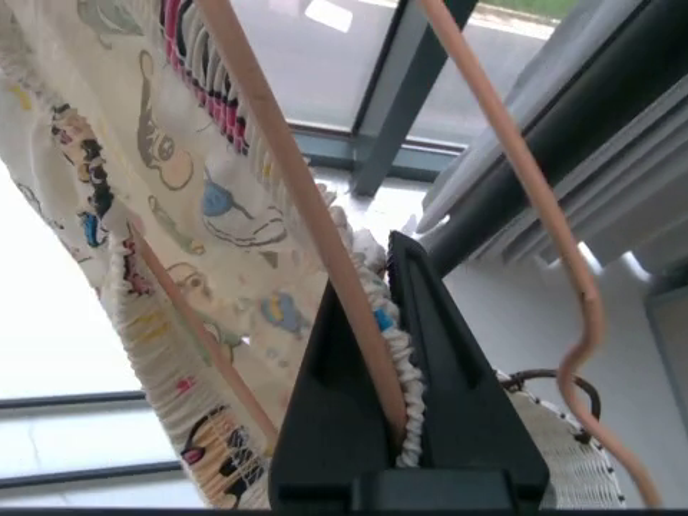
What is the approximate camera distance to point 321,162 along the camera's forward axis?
118.2 cm

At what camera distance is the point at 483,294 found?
1.20m

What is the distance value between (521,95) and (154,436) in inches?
36.62

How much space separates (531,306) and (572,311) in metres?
0.14

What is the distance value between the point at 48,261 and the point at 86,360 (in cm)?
21.8

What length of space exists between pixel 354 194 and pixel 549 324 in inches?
24.17

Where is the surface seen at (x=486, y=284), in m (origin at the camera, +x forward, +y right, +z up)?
(1.215, 0.372, -0.068)

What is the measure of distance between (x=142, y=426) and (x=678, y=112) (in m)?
1.12

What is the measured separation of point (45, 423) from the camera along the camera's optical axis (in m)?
0.83

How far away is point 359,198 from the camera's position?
119.3 centimetres

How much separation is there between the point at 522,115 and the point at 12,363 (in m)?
1.04

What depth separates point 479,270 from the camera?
1.23 meters

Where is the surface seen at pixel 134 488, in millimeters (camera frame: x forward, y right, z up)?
(834, -384, -420)

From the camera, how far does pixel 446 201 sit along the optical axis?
1.12 metres

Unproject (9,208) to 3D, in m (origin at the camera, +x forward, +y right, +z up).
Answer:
(0.930, -0.686, 0.101)

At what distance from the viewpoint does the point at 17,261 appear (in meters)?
0.90

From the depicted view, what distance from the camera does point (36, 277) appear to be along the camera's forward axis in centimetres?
89.7

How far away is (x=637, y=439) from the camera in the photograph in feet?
3.85
